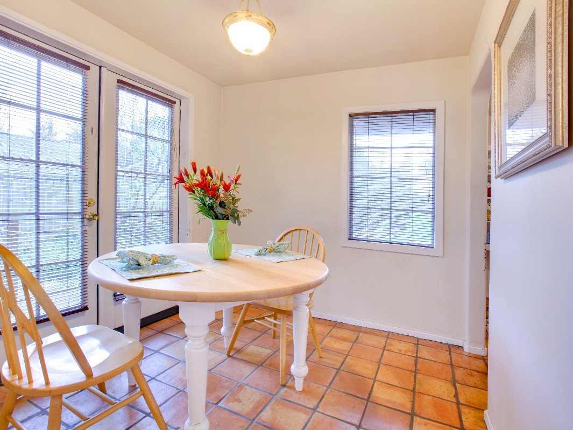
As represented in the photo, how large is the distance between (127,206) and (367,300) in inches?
87.9

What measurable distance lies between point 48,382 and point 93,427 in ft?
2.17

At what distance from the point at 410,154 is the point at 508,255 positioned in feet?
5.09

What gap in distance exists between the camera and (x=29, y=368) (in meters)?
1.01

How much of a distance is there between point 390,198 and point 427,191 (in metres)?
0.30

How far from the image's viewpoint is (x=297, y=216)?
3.11 metres

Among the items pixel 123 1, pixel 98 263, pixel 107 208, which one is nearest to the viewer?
pixel 98 263

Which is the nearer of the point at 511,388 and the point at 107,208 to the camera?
the point at 511,388

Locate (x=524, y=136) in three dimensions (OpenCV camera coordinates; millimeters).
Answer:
(803, -265, 1073)

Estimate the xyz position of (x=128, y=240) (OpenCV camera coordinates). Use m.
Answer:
(-1.30, 0.21, 2.50)

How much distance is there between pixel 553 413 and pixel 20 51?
2916 millimetres

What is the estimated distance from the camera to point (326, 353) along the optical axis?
2.29 m

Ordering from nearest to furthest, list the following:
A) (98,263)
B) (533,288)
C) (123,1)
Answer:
(533,288) → (98,263) → (123,1)

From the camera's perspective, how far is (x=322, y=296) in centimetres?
299

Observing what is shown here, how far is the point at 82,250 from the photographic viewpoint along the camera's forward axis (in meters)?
2.16

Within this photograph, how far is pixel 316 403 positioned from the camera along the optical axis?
1702 mm

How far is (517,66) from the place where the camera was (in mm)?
1169

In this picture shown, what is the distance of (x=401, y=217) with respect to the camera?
2.78 metres

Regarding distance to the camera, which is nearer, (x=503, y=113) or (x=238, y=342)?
(x=503, y=113)

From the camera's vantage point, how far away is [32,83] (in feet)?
6.03

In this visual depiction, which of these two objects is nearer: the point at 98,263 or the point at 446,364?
the point at 98,263

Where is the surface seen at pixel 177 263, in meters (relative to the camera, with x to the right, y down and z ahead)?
(-0.55, 0.25, 1.54)

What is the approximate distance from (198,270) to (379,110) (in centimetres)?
219
